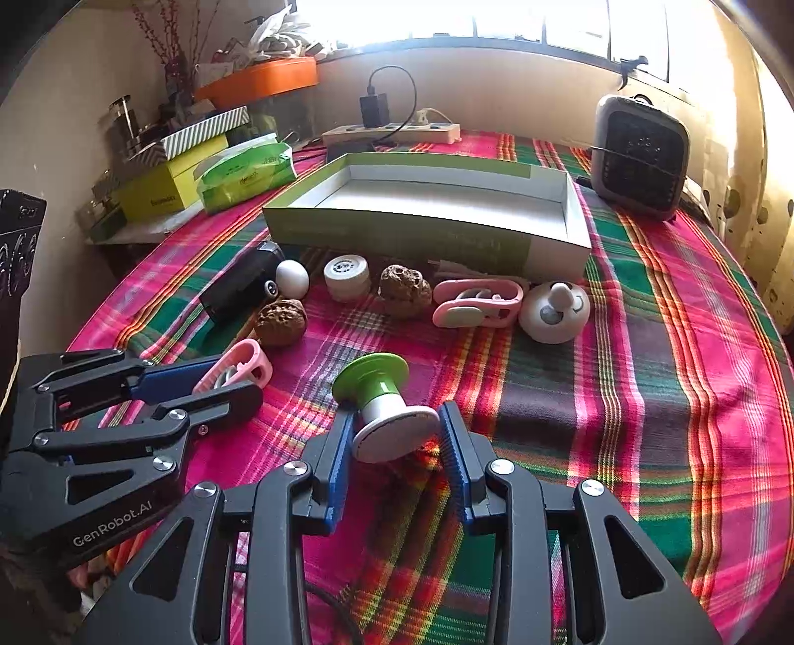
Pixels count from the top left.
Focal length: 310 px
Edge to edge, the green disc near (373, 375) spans 0.6 inches.
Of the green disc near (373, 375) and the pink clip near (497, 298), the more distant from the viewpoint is the pink clip.
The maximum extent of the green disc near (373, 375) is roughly 1.3 inches.
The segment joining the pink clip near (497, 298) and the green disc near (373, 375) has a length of 3.1 inches.
